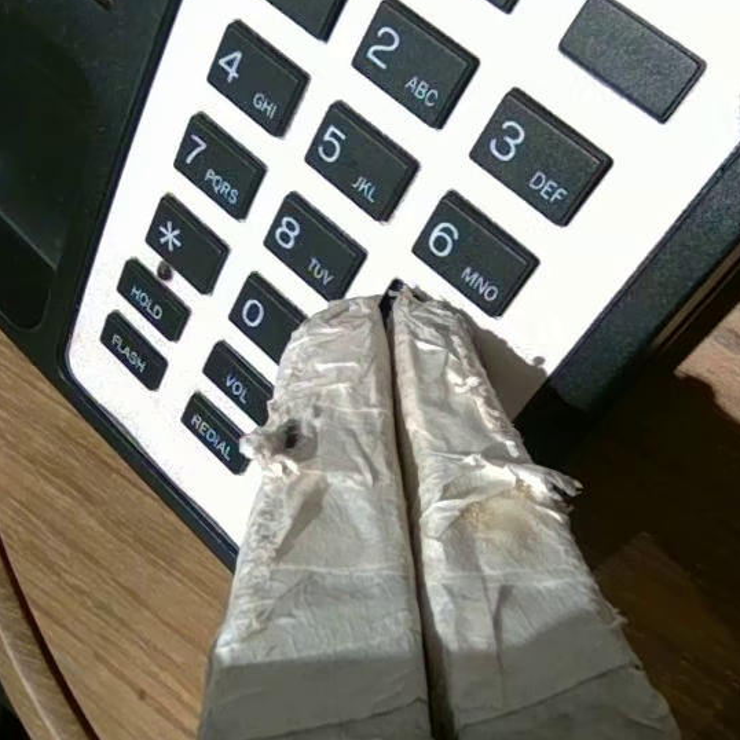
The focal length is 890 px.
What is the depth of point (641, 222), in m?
0.10
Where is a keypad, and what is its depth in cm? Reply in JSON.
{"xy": [411, 62], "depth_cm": 11.4}
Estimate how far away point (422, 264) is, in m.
0.12
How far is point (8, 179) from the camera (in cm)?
18.2
